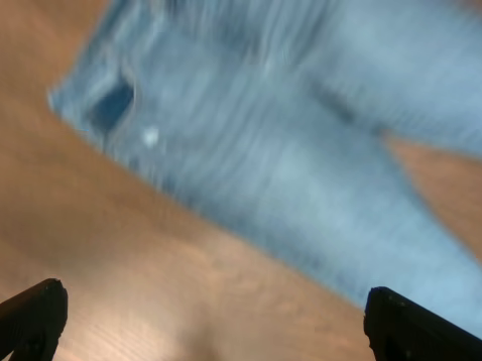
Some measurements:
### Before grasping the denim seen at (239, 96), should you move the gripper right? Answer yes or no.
yes

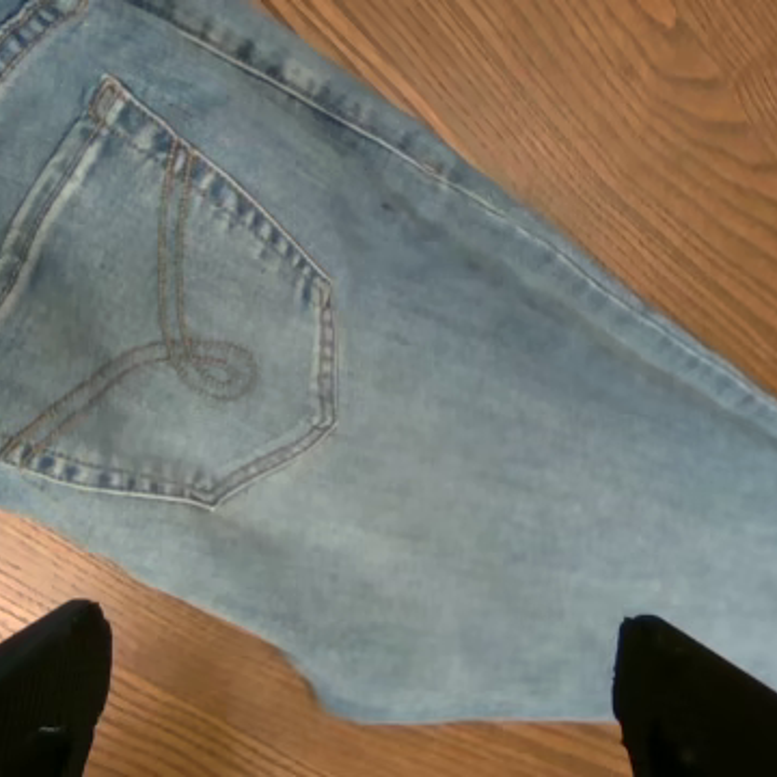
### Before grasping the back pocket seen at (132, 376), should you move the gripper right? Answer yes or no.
no

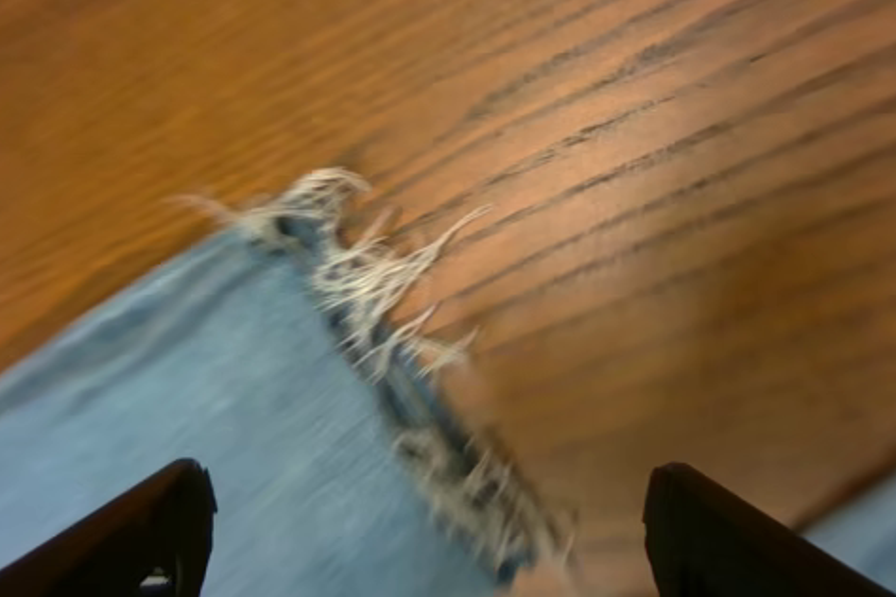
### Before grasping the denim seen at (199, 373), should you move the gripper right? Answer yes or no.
no

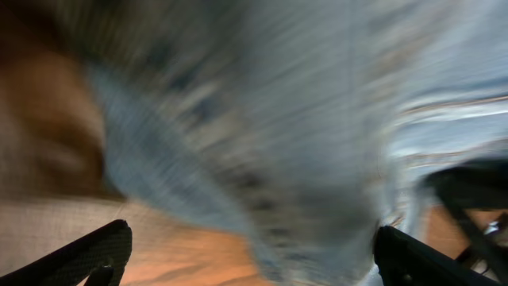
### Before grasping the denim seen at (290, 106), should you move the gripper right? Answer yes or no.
yes

